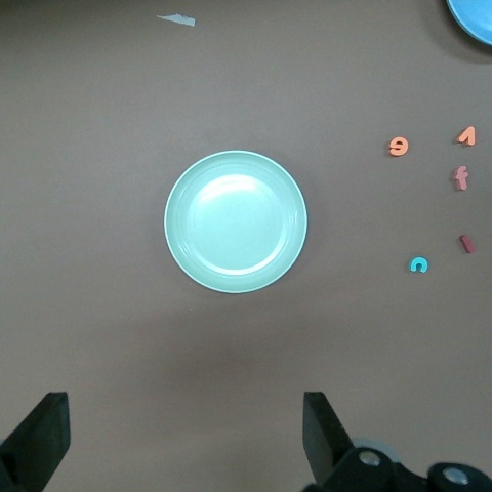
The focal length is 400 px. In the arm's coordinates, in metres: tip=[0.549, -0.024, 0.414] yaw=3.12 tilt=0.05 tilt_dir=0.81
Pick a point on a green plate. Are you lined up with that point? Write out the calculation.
Green plate: pixel (235, 219)
Spot straight below the gripper: (214, 258)
Error right in the picture ≈ 0.030 m
Error up in the picture ≈ 0.055 m
Picture right, in the arm's axes = (cos(yaw), sin(yaw)) = (cos(3.12), sin(3.12)) = (-1.000, 0.022)
Picture up, in the arm's axes = (-sin(yaw), cos(yaw)) = (-0.022, -1.000)
Move = error right × picture right + error up × picture up = 0.030 × (-1.000, 0.022) + 0.055 × (-0.022, -1.000) = (-0.031, -0.054) m
New position = tip + move = (0.549, -0.024) + (-0.031, -0.054) = (0.518, -0.078) m
Length of the move = √((-0.031)² + (-0.054)²) = 0.062 m
Lined up (within 0.02 m)? 0.062 ≥ 0.02, so no
